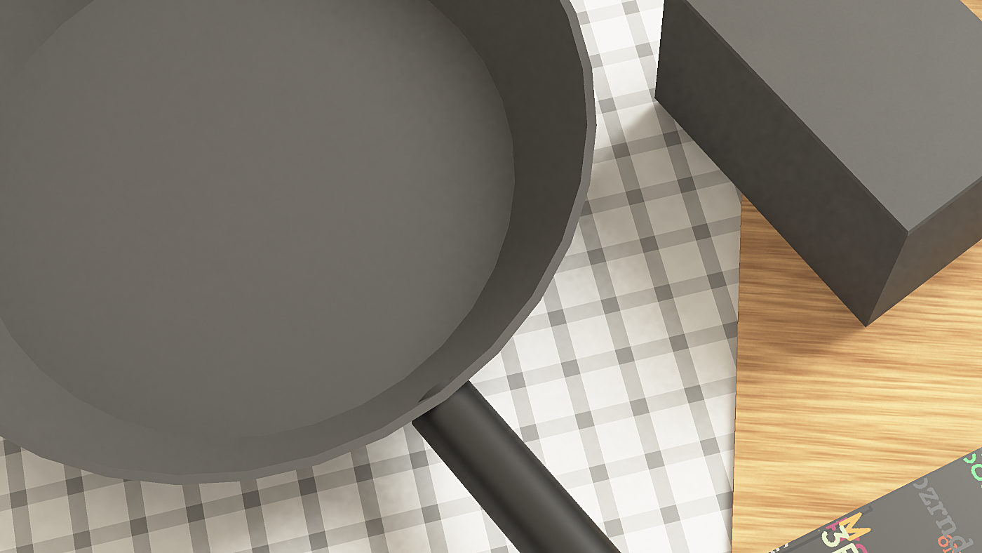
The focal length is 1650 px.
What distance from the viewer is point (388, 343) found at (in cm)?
53.7

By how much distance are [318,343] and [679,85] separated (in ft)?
0.478

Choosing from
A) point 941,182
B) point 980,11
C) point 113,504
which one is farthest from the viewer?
point 980,11

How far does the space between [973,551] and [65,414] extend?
0.281 metres

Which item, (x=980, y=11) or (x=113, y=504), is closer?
(x=113, y=504)

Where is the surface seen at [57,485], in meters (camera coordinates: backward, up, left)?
(-0.527, -0.067, 0.139)

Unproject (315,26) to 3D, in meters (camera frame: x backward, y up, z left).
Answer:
(-0.585, 0.089, 0.062)

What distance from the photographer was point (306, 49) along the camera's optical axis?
22.89 inches

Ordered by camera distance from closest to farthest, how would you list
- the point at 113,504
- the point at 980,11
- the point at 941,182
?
the point at 941,182
the point at 113,504
the point at 980,11

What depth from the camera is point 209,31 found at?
58.6 cm

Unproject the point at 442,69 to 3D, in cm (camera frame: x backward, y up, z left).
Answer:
(-57.6, 7.2, 1.7)

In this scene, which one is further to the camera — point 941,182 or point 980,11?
point 980,11

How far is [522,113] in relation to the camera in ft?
1.831

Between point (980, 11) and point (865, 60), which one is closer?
point (865, 60)

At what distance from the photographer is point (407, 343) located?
536 millimetres

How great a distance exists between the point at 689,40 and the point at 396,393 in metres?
0.143

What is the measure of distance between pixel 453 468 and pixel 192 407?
3.90 inches

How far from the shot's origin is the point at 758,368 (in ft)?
1.736

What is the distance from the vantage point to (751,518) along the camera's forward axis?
510 millimetres

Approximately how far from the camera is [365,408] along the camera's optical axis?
1.707 ft

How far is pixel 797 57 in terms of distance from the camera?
0.490 meters

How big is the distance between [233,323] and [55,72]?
0.119 m

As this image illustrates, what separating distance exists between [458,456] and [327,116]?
149 mm
